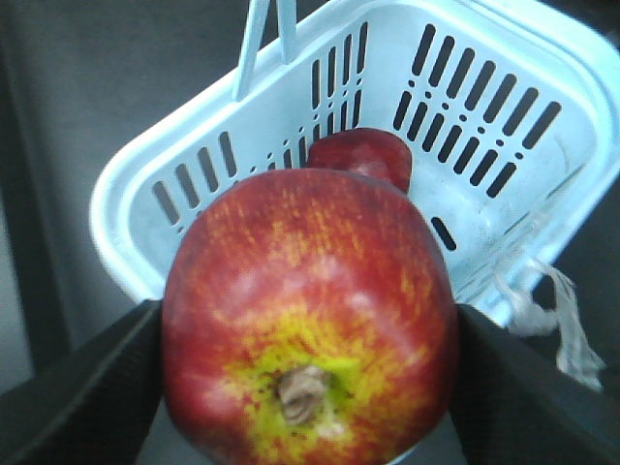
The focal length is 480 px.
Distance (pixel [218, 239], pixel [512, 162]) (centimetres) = 30.5
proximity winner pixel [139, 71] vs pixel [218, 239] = pixel [218, 239]
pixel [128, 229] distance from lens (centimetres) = 24.6
